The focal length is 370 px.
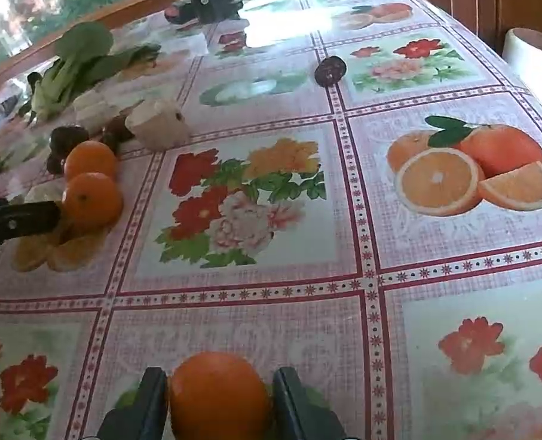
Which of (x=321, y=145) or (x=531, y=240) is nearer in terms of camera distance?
(x=531, y=240)

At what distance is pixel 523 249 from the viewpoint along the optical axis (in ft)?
0.416

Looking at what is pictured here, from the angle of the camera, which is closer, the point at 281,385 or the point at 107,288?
the point at 281,385

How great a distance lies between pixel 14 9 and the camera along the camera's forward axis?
3.321 ft

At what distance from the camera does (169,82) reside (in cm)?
33.0

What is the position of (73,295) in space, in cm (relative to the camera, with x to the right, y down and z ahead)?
(-10.4, 3.8, 17.1)

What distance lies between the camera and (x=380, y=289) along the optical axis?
13.7 cm

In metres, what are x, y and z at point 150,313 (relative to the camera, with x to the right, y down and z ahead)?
(-0.054, 0.041, 0.155)

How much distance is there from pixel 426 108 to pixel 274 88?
115 millimetres

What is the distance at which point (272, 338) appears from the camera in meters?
0.135

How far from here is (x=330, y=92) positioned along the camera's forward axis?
0.802ft

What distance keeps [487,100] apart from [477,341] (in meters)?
0.157

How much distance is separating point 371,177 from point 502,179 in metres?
0.067

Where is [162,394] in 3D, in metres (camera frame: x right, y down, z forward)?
(-0.030, 0.050, 0.093)

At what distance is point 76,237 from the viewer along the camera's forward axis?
0.203 m

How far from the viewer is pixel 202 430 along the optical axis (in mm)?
90

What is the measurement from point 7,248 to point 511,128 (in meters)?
0.335

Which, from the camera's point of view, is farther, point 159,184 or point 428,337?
point 159,184

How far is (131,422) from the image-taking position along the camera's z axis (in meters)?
0.075

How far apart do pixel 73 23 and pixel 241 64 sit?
1.205 m

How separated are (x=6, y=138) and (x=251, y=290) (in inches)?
16.57

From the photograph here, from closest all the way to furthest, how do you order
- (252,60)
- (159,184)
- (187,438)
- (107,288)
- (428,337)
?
(187,438) < (428,337) < (107,288) < (159,184) < (252,60)

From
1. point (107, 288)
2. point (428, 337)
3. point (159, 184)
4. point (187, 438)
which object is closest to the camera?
point (187, 438)
